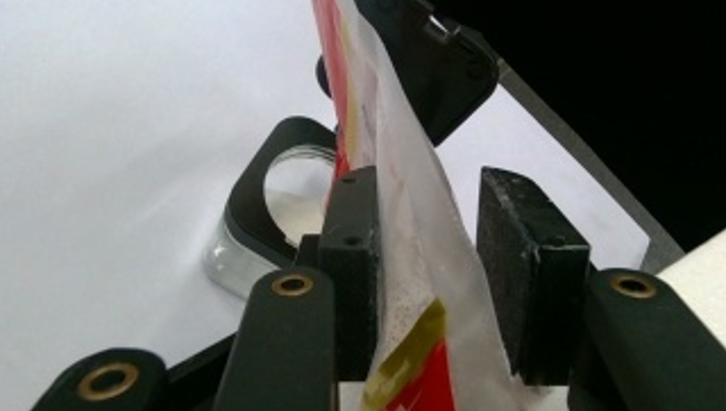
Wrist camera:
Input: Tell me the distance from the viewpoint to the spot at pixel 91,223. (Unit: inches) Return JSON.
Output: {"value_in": 11}
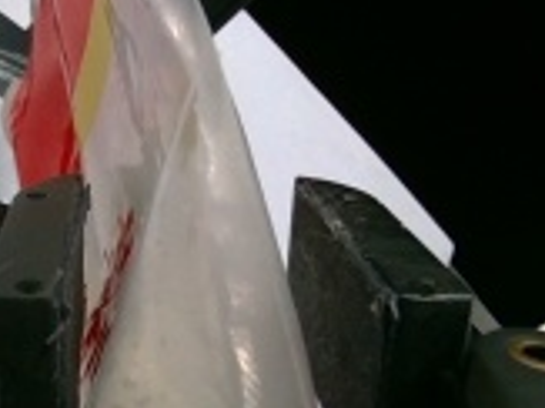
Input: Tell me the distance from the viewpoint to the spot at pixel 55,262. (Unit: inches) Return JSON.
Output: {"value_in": 3}
